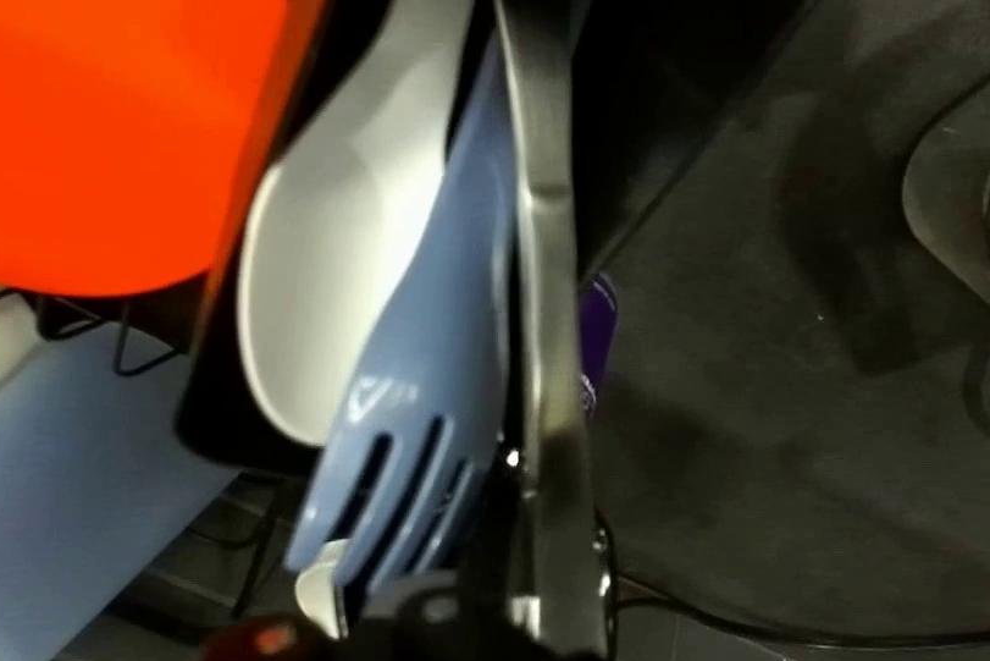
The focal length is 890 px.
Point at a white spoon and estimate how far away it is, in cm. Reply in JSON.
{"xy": [346, 196], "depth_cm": 14.1}
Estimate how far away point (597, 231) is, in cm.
16.5
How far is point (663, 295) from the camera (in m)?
0.356
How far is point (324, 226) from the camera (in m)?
0.139
